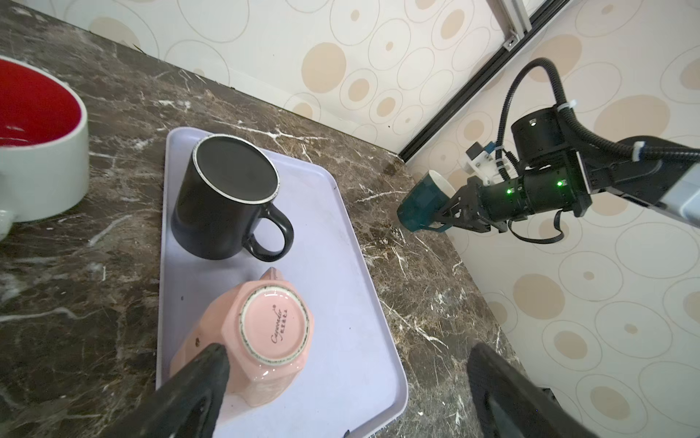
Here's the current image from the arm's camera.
Report the depth value at the teal mug at <420, 206>. Answer in a sentence.
It's about 49.5 cm away.
what is distance of the pink mug at <261, 340> to the camera
Tell me briefly.
Approximately 14.7 cm.
Camera distance of point <347, 367>? Tell me briefly.
About 29.7 cm.
Could you check which is nearer to the camera, point <458, 234> or point <216, 391>? Tell me briefly.
Point <216, 391>, it seems.
How far would I have to move to get from the teal mug at <420, 206> to the pink mug at <261, 340> in a straight line? Tell me briefly.
Roughly 41.2 cm.
